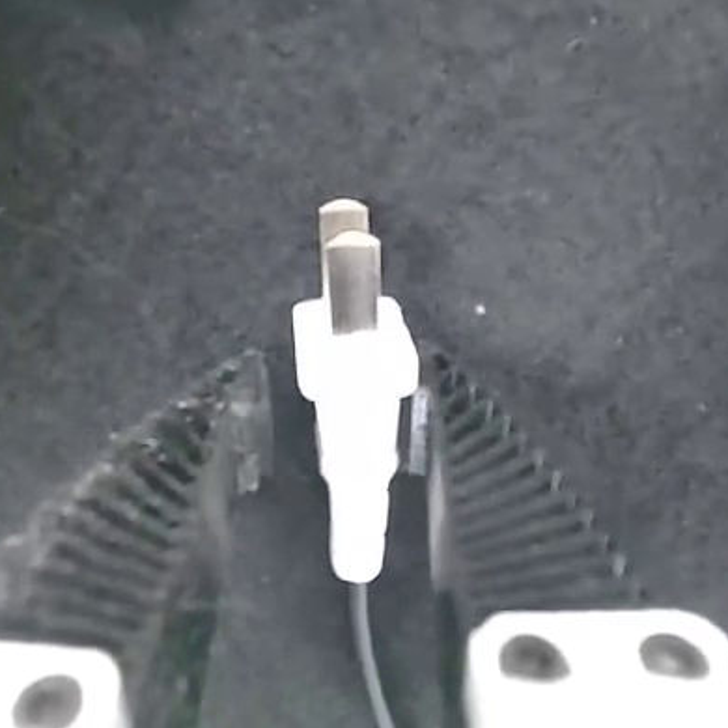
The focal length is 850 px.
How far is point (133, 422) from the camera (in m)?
0.125
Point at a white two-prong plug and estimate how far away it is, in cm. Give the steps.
Pixel: (355, 392)
Endpoints: (312, 402), (418, 382)
Apparent size = √((418 - 312)² + (402 - 382)²) = 108 px
Physical size ≈ 1.4 cm
Distance = focal length × physical size / apparent size = 850 × 1.4 / 108 = 11.0 cm
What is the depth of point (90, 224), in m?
0.118
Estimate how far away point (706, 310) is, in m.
0.123
